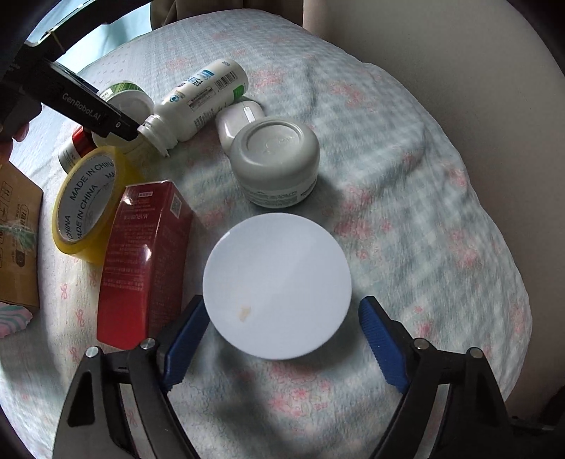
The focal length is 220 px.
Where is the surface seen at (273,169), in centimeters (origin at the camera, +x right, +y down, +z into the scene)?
(-0.5, -3.8, 11.0)

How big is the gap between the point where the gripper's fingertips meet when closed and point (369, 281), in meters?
0.056

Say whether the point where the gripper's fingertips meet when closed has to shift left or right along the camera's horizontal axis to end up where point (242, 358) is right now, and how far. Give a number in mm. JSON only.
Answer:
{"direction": "left", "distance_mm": 25}

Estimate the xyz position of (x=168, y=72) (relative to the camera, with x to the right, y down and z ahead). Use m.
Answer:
(-0.163, -0.240, 0.203)

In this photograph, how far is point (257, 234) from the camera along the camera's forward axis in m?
0.100

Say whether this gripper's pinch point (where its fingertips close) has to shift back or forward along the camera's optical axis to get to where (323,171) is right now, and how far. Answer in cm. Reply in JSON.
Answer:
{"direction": "forward", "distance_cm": 2.7}

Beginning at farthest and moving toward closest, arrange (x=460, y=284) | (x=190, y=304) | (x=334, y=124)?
(x=334, y=124)
(x=460, y=284)
(x=190, y=304)

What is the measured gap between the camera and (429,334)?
0.119 m

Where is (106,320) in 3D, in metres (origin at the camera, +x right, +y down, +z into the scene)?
(-0.100, 0.044, 0.086)

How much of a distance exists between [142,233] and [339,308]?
0.110 metres

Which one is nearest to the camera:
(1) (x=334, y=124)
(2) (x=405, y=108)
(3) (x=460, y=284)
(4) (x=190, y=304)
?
(4) (x=190, y=304)

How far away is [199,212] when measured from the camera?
148 millimetres

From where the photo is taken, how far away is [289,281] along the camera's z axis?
93 mm

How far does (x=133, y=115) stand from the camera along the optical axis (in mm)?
131

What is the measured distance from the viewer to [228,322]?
87 mm

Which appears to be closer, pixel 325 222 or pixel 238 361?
pixel 238 361

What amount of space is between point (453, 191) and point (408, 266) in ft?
0.370

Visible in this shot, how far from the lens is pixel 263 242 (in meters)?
0.099

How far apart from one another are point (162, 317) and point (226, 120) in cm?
15.5

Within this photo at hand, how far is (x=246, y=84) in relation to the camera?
0.535 ft

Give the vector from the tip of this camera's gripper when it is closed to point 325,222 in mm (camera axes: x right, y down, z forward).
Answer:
(27, -49, 13)

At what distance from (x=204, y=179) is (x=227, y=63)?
114 millimetres

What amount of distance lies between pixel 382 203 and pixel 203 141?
0.520ft

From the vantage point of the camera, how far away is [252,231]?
0.101 metres

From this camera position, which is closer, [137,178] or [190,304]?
[190,304]

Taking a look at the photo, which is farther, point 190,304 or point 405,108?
point 405,108
